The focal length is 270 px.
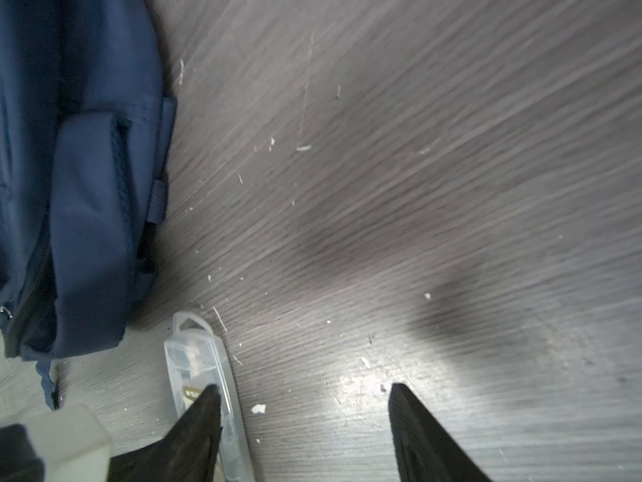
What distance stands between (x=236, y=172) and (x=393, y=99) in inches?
3.36

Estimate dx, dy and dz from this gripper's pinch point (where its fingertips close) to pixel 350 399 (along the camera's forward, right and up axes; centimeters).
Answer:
(4.0, 1.7, -2.3)

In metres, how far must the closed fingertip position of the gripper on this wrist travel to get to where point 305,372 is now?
0.053

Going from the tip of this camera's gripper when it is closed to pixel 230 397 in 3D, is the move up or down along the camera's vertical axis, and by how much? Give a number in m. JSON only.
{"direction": "down", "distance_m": 0.044}

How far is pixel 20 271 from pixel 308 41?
0.190 m

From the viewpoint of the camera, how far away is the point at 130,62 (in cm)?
13.8

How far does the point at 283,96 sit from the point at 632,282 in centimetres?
13.8

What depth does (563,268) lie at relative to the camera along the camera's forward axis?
0.089m

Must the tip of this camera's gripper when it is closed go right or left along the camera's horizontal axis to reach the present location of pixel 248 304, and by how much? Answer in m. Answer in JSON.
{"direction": "left", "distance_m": 0.041}

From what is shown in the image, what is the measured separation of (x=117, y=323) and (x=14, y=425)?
78mm

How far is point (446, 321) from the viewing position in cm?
10.8

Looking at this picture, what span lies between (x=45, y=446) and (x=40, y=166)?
118 mm

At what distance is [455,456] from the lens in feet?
0.214

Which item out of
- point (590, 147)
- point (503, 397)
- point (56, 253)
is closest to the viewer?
point (590, 147)

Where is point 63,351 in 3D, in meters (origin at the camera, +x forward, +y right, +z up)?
(0.160, -0.158, -0.063)

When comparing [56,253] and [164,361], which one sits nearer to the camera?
[56,253]

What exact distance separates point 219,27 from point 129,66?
0.051 m

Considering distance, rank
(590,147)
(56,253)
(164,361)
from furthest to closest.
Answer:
1. (164,361)
2. (56,253)
3. (590,147)

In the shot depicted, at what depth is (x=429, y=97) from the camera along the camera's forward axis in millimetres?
98

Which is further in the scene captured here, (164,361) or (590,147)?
(164,361)

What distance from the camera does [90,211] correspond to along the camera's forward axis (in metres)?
0.137

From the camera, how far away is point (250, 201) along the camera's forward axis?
0.144 meters

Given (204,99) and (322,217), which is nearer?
(322,217)

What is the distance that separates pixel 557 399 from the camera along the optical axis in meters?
0.095

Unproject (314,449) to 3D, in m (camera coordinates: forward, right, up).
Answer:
(0.152, -0.004, -0.110)

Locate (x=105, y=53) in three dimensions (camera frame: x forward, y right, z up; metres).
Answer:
(0.137, -0.112, 0.091)

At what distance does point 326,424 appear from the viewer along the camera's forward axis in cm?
14.5
